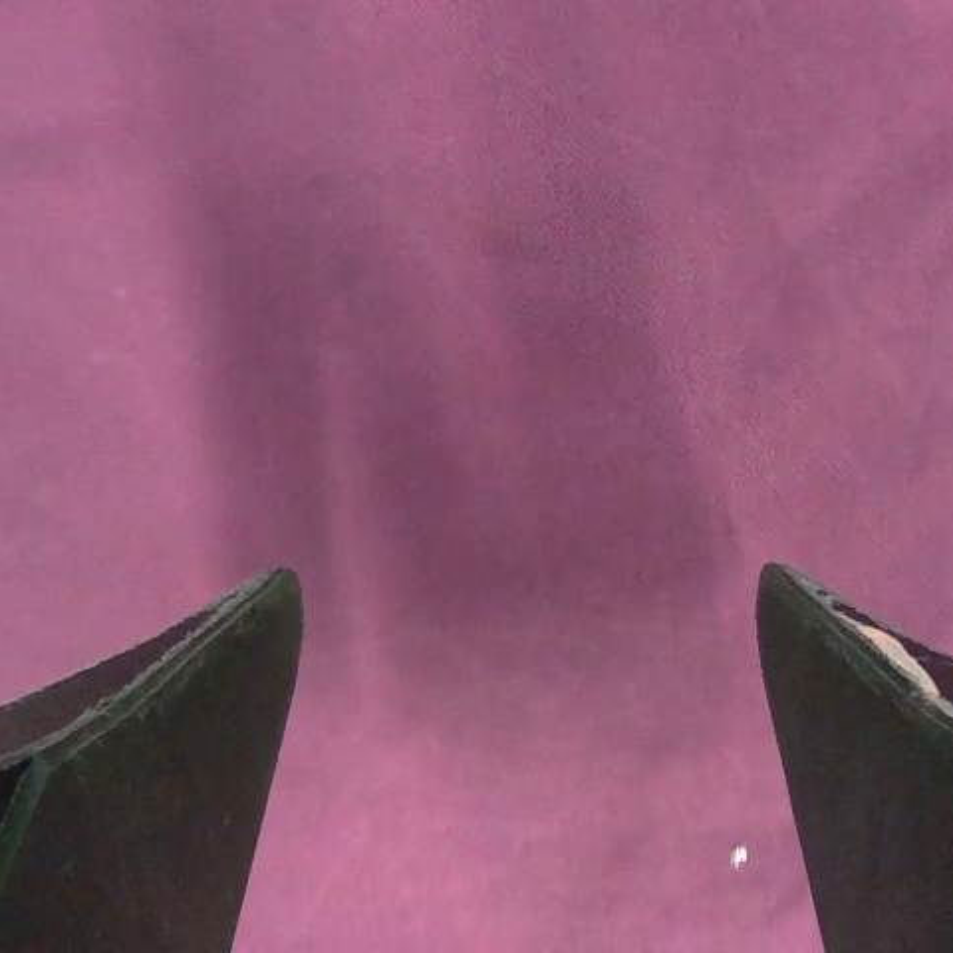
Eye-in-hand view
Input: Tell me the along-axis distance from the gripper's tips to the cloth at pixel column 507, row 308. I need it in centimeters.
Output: 4.1
